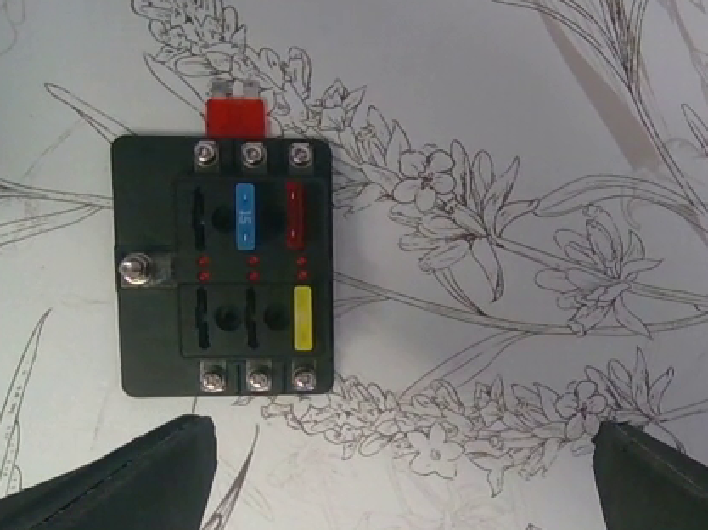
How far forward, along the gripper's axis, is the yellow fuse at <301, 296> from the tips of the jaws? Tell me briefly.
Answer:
The axial distance from the jaws to the yellow fuse at <301, 296> is 6.1cm.
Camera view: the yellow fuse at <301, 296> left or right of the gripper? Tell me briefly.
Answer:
Relative to my fingers, the yellow fuse at <301, 296> is on my left.
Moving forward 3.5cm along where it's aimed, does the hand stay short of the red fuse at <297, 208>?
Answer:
Yes
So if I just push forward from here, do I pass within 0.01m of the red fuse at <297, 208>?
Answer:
No
